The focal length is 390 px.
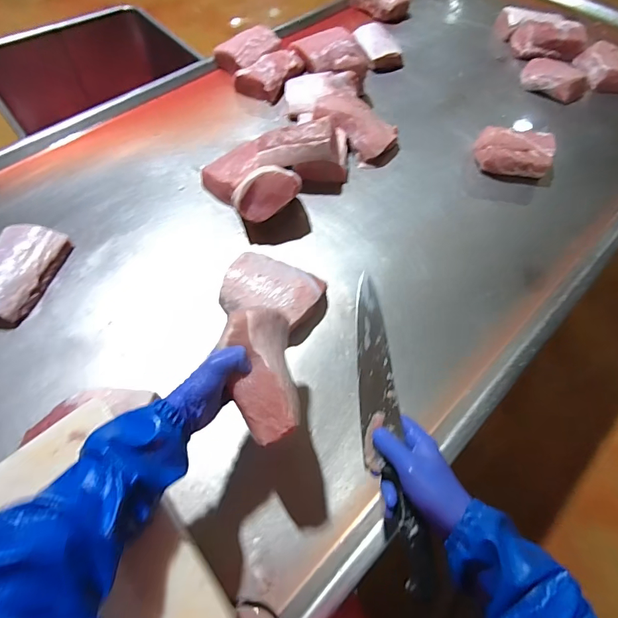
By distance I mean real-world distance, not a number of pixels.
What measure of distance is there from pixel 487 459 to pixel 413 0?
1.634 meters

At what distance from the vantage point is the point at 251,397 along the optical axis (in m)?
0.467

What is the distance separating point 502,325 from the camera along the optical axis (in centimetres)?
72.2

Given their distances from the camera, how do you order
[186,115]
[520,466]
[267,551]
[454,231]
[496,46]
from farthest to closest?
[520,466] > [496,46] > [186,115] > [454,231] > [267,551]

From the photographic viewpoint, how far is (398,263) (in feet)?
2.611

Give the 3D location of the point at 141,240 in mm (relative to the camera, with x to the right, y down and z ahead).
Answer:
(-347, -143, 804)

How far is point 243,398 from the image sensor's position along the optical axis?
1.541ft

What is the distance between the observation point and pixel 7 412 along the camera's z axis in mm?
630

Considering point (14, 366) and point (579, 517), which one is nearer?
point (14, 366)

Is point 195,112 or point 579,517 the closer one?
point 195,112

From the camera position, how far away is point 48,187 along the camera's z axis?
866 mm

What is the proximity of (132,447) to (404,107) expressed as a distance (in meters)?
1.010

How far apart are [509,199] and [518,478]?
38.44 inches

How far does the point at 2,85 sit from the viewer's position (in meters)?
1.359

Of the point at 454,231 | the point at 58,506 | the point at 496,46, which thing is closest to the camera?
the point at 58,506

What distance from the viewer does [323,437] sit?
627mm

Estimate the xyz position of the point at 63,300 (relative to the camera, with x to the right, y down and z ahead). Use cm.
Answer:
(-45.5, -1.7, 72.5)

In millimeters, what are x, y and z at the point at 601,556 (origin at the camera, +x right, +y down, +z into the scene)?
(904, 761, 1246)

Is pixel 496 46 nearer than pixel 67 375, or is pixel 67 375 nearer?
pixel 67 375

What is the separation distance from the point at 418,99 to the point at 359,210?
0.438 m

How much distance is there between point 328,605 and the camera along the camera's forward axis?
511 millimetres

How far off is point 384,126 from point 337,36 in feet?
1.175

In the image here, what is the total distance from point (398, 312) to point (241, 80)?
0.745m
